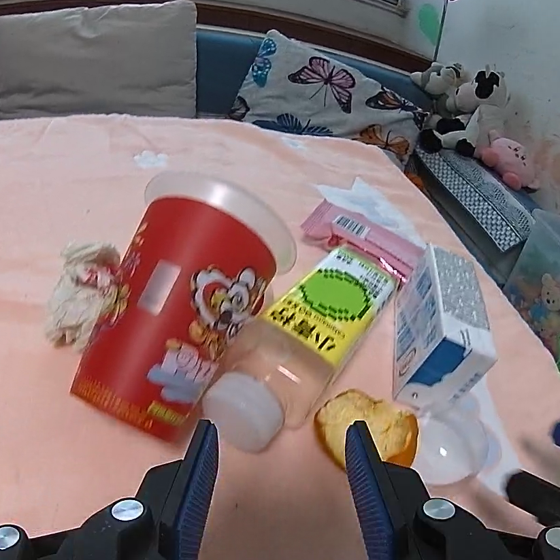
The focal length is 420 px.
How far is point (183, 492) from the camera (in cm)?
8.7
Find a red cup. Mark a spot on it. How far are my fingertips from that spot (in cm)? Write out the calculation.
Where the fingertips would meet: pixel (277, 436), depth ≈ 13.1 cm
Red cup: pixel (205, 252), depth ≈ 18.1 cm
Forward = object depth - fingertip depth = 18.1 - 13.1 = 5.0 cm
Right of the fingertips ≈ -3.2 cm
Down from the fingertips ≈ -6.7 cm
Straight-line distance = √(forward² + right² + down²) = √(5.0² + (-3.2)² + (-6.7)²) = 9.0 cm
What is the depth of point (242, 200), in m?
0.19
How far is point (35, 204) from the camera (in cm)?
31.9
